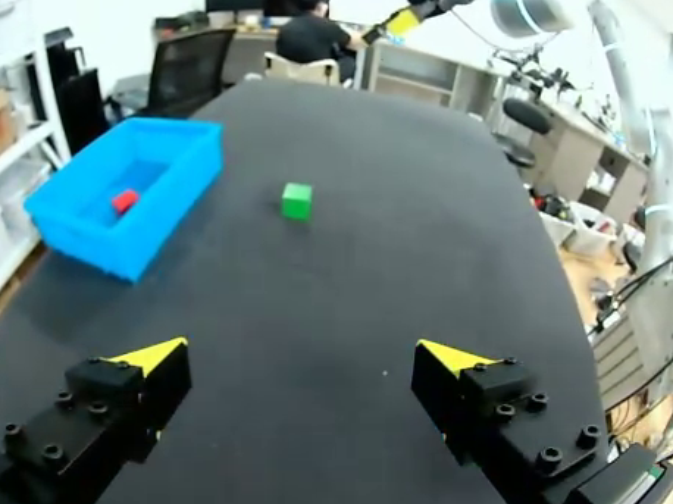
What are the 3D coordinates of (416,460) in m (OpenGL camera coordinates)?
(0.064, -0.157, -0.190)

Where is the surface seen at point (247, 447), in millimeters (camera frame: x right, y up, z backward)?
(-57, -138, -179)

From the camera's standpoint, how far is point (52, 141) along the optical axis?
95.6 cm

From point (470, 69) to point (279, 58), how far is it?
6.086 feet

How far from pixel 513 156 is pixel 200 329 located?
168.0cm

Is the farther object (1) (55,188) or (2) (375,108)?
(2) (375,108)

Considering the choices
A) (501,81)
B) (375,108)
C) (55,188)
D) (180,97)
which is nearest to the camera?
(55,188)

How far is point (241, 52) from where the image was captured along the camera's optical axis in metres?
2.27

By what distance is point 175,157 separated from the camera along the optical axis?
1.290ft

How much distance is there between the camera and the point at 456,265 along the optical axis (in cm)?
34.5

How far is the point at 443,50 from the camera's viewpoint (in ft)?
7.30

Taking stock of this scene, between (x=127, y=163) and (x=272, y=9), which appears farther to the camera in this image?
(x=272, y=9)

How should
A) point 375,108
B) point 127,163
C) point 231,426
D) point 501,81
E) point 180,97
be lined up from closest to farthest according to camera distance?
point 231,426, point 127,163, point 375,108, point 180,97, point 501,81

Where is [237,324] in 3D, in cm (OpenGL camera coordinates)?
(-8.3, -6.3, -25.1)

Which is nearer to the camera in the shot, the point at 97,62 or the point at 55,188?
the point at 55,188

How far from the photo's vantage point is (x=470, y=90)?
2.47 metres

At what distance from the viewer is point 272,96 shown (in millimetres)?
670

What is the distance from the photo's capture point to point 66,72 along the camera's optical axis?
94.5 centimetres

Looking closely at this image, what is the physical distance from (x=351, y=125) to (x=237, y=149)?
0.819ft

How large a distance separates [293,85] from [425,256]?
0.65 meters

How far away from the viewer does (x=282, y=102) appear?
2.130 feet

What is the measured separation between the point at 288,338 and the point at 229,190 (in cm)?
22.6

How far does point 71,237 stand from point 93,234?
2.06 inches
